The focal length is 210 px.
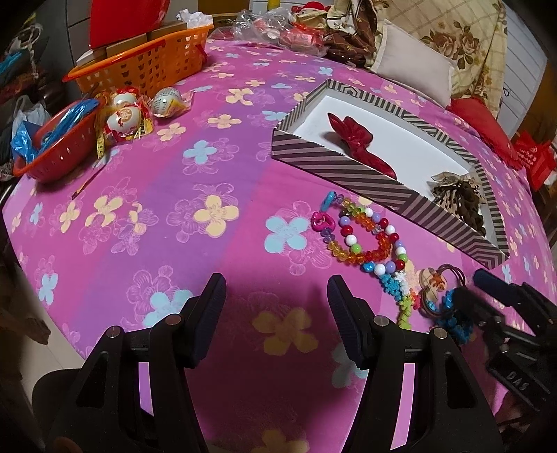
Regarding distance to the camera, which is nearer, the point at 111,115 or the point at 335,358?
the point at 335,358

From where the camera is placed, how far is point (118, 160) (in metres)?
0.208

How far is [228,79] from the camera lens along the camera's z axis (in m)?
0.352

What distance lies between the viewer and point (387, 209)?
0.202 meters

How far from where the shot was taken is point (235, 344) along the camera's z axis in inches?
4.99

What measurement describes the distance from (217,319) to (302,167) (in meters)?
0.167

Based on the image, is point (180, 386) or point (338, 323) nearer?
point (180, 386)

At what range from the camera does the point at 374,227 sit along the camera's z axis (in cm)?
18.1

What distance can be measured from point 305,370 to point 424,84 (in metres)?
1.049

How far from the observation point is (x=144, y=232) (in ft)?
0.534

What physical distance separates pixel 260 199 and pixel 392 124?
294mm

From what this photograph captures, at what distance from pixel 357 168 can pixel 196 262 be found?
0.159 meters

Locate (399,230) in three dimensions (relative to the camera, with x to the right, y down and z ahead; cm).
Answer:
(12.3, 0.2, 19.0)

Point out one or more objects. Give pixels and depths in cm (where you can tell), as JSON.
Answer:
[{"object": "bead bracelet", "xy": [362, 237]}, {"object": "orange basket", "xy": [146, 66], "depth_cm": 23.1}, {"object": "box", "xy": [348, 171], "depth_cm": 18.9}, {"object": "red bowl", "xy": [52, 146]}]

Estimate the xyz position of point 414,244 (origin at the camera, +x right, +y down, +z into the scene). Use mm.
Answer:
(139, 16, 183)

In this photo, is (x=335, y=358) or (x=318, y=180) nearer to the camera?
(x=335, y=358)

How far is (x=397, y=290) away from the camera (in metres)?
0.148

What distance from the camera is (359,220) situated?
184mm
